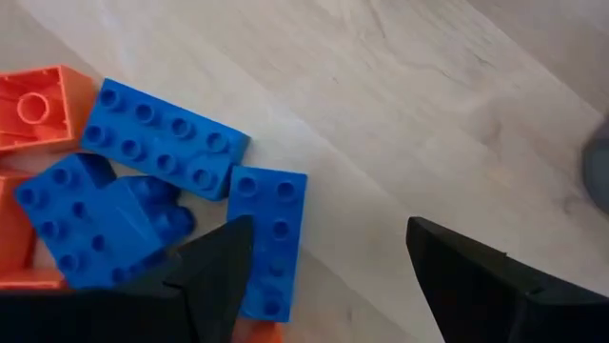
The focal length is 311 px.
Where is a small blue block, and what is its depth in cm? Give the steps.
Position in the image: (271, 237)
Opposite edges: (253, 318), (270, 170)
Apparent size = √((270 − 253)² + (318 − 170)²) = 149 px
Real size ≈ 6.3 cm
Distance = focal length × real size ÷ apparent size = 311 × 6.3 ÷ 149 = 13.1 cm
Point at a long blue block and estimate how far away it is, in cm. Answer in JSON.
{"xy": [167, 147], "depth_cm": 13.3}
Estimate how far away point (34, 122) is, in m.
0.13
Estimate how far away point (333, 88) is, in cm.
15.0
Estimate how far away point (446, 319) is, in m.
0.08
